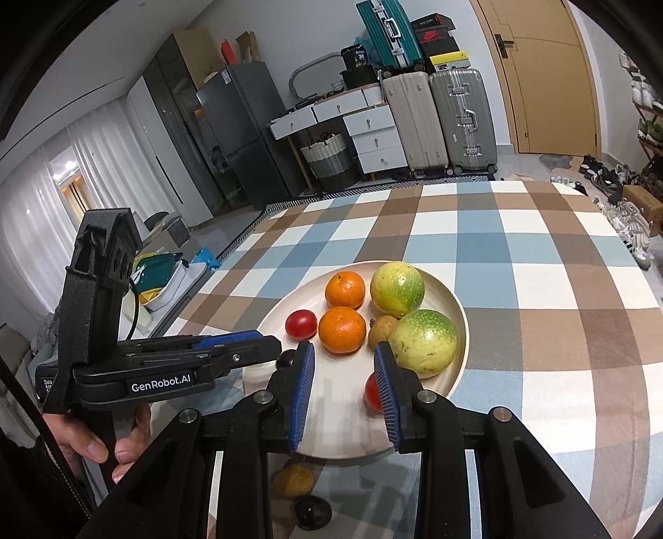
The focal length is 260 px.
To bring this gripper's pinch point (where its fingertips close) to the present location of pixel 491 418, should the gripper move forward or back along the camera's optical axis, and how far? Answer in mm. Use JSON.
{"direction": "back", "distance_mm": 66}

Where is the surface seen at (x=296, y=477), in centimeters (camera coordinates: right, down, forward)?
(-3.3, 13.4, 14.1)

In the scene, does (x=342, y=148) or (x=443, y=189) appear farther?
(x=342, y=148)

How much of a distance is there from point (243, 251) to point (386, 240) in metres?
0.322

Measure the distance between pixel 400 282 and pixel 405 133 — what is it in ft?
6.030

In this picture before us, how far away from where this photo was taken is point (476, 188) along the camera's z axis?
0.406 m

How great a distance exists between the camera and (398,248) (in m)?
0.342

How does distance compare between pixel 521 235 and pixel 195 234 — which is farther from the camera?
pixel 195 234

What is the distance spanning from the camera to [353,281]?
10.37 inches

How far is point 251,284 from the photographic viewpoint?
0.402 meters

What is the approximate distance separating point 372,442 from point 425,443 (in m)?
0.118

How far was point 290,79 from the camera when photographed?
6.582 feet

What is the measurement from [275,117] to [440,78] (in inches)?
67.85

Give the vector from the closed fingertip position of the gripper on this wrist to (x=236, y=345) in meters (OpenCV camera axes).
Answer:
(-0.067, -0.001, 0.014)

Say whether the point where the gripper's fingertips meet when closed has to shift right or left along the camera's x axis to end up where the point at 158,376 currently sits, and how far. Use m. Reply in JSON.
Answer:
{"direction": "left", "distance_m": 0.089}

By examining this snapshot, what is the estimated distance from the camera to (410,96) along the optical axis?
1370mm

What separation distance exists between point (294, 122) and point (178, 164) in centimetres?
233.6

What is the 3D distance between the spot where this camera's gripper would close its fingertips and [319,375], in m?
0.110

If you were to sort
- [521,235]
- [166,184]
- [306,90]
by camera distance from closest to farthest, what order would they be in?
[521,235] < [306,90] < [166,184]

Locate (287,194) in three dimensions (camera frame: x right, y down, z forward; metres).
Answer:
(-0.583, -0.965, 2.484)

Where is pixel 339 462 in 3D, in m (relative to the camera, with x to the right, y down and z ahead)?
(-0.004, 0.135, 0.162)

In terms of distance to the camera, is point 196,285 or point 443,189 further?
point 196,285

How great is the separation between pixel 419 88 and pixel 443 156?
55.4 cm

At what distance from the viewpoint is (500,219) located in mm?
316

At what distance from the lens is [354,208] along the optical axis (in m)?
0.491

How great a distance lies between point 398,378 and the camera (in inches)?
3.59

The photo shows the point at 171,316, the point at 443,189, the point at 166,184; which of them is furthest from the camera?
the point at 166,184
